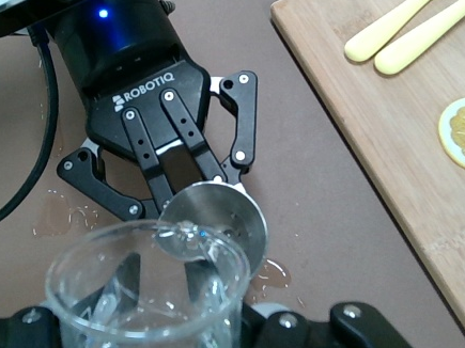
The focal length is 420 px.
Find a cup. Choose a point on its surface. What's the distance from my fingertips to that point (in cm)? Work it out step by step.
Where the fingertips would meet: at (169, 280), depth ≈ 16.4 cm
Cup: at (144, 296), depth ≈ 14.8 cm
Forward = object depth - fingertip depth = 14.8 - 16.4 = -1.6 cm
Right of the fingertips ≈ -0.8 cm
Down from the fingertips ≈ 0.0 cm
Distance = √(forward² + right² + down²) = √((-1.6)² + (-0.8)² + 0.0²) = 1.8 cm
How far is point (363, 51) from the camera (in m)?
0.332
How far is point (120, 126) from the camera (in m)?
0.233
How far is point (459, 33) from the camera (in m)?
0.329
